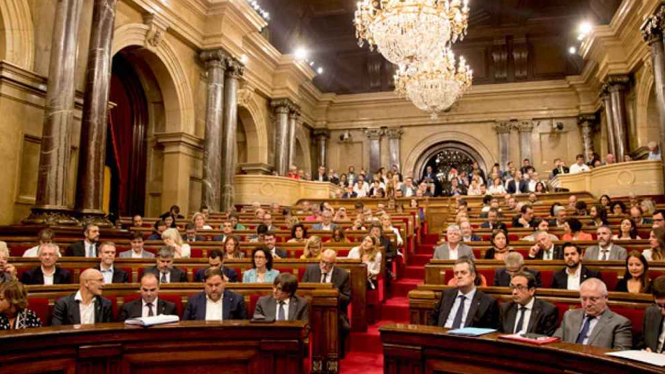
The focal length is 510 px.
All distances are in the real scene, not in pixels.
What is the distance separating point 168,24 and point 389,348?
906cm

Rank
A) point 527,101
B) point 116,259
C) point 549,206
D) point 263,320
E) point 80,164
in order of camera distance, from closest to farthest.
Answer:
point 263,320
point 116,259
point 80,164
point 549,206
point 527,101

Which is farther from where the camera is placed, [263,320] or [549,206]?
[549,206]

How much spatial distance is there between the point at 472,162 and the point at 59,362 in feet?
55.0

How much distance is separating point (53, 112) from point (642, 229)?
24.6 ft

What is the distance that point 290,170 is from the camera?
1399 cm

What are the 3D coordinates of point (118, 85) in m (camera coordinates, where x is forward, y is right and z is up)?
(10.14, -4.26, 2.02)

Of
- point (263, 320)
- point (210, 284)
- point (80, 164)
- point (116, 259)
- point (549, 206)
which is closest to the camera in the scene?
point (263, 320)

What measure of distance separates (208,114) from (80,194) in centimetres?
426

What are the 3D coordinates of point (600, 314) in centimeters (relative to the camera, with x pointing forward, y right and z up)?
(274, 143, -68)

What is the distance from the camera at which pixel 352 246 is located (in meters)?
5.68

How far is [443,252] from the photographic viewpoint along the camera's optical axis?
525cm

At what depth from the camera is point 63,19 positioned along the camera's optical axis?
22.3ft

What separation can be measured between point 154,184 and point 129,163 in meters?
0.66

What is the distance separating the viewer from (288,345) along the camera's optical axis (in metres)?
2.57

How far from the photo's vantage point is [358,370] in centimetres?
380

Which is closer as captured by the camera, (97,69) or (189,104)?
(97,69)

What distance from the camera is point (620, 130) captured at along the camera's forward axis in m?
12.9

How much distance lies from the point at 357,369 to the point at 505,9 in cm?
1566

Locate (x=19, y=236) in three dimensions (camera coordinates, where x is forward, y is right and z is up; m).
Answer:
(5.98, -3.68, -0.58)

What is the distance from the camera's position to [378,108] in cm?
1831

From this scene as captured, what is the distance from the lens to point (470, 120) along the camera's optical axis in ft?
56.9

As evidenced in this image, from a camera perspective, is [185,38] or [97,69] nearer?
[97,69]
